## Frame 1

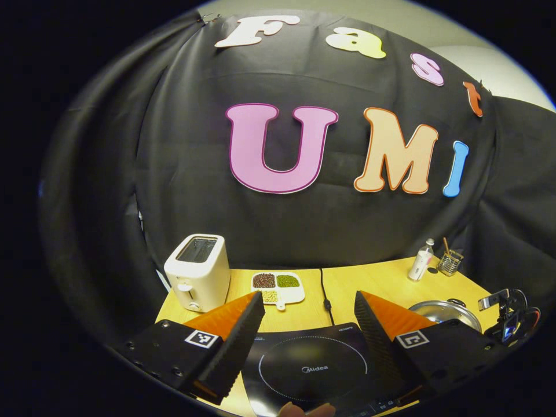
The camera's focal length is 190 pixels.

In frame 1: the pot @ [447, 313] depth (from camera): 10 inches
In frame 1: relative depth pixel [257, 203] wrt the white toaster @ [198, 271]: 8 inches
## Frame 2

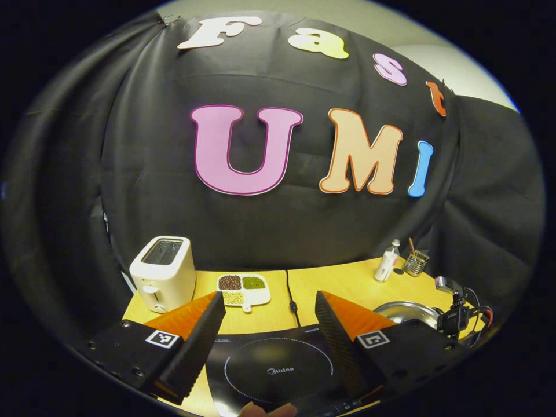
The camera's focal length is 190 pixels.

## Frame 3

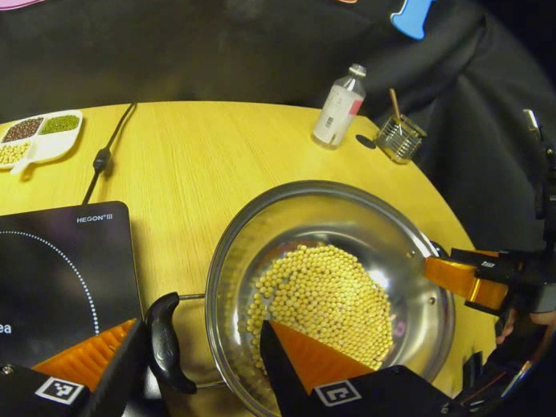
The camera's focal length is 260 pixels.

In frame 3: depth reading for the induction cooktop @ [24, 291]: 4 inches
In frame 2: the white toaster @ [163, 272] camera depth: 13 inches
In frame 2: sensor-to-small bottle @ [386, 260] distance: 22 inches
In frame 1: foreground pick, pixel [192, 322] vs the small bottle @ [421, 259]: Pixel [192, 322]
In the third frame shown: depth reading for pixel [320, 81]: 20 inches
